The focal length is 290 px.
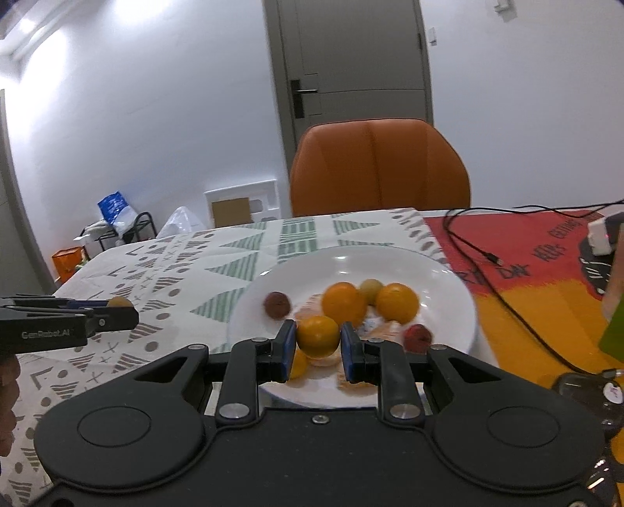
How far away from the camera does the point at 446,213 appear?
19.14 inches

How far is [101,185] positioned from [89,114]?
0.566 metres

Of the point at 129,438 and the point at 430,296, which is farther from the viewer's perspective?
the point at 430,296

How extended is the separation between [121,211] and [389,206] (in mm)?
1779

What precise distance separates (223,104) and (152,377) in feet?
5.831

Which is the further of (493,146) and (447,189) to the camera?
(493,146)

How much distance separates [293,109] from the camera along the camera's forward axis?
1501mm

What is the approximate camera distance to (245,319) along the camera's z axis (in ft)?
0.810

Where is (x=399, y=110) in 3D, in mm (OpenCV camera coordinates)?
(455, -853, 1489)

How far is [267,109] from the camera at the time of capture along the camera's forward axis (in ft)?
4.945

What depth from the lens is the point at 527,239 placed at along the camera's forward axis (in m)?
0.377

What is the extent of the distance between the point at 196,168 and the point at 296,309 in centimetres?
169.9

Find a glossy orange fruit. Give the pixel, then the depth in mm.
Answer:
(318, 336), 126 mm

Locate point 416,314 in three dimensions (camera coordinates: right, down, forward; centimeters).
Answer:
(8.3, 4.9, 24.1)

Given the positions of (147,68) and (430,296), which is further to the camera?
(147,68)

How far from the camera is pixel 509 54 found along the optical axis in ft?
2.124

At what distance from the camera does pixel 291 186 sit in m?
0.682

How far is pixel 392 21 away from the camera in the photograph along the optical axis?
123.1cm
